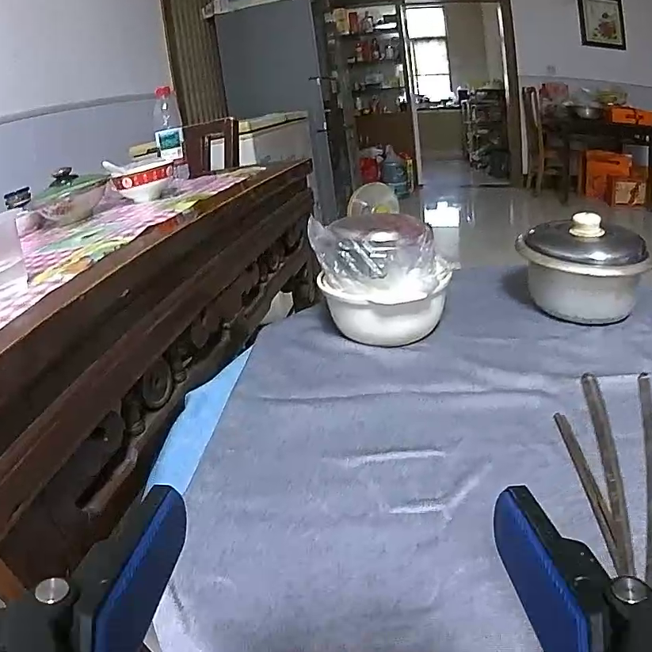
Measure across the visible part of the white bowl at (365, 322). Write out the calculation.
Actual size: about 14.9 cm
Edge pixels: (330, 310), (443, 308)
Apparent size = sqrt((443 - 330)^2 + (310 - 308)^2) = 113 px
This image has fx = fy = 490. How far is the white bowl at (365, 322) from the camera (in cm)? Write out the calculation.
Distance = focal length * actual size / apparent size = 490 * 14.9 / 113 = 64.6 cm
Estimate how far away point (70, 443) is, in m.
0.364
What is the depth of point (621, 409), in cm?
46.0
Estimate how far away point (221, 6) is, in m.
2.391
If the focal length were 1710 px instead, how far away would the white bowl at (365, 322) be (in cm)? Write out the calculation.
Distance = focal length * actual size / apparent size = 1710 * 14.9 / 113 = 225.5 cm
